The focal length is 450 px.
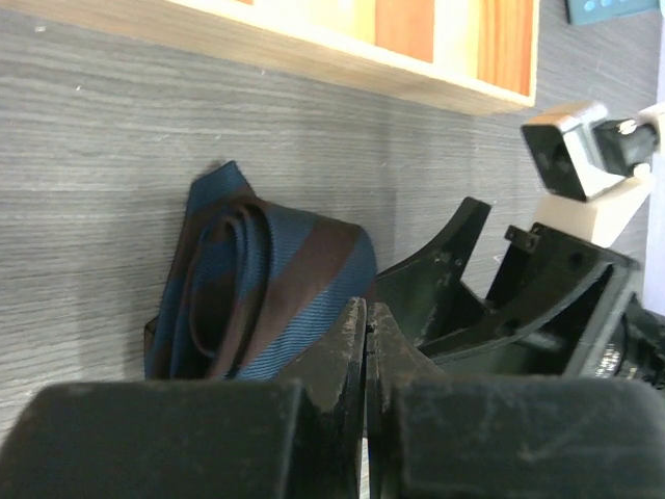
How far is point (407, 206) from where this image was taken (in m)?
0.306

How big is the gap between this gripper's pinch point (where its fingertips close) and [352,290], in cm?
4.2

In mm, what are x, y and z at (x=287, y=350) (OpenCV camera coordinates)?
(-16, 37, 167)

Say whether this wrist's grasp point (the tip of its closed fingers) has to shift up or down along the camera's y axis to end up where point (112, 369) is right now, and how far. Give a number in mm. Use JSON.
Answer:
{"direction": "down", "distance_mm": 32}

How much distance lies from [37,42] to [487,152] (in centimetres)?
30.2

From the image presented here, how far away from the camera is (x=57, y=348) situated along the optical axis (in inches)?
7.28

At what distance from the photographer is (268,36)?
0.186 m

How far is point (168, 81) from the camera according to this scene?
20.2 centimetres

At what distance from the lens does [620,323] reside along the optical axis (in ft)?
0.640

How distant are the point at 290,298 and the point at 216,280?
31 millimetres

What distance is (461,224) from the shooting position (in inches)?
10.05

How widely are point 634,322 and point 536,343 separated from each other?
8.3 cm

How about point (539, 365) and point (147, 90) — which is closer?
point (539, 365)

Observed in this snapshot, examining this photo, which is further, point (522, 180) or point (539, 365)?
point (522, 180)

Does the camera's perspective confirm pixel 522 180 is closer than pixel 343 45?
No

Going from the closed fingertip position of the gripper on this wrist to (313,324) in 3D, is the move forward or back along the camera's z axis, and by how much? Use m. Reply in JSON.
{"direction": "forward", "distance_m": 0.024}

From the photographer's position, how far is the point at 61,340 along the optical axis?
18.5 cm

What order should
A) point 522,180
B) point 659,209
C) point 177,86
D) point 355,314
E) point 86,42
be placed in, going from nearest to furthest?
1. point 355,314
2. point 86,42
3. point 177,86
4. point 522,180
5. point 659,209

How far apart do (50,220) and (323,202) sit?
0.132m

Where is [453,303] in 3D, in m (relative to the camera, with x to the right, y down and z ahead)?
(0.072, 0.032, 0.260)

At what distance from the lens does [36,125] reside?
0.573 ft

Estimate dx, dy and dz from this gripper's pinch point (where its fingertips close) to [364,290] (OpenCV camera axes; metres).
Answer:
(0.004, -0.001, 0.050)

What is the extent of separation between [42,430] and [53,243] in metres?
0.171

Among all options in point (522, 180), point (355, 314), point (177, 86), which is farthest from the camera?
point (522, 180)

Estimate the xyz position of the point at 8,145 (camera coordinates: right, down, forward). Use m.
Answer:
(-0.115, -0.037, 0.170)

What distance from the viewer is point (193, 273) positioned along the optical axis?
182mm

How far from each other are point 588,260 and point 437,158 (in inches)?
7.43
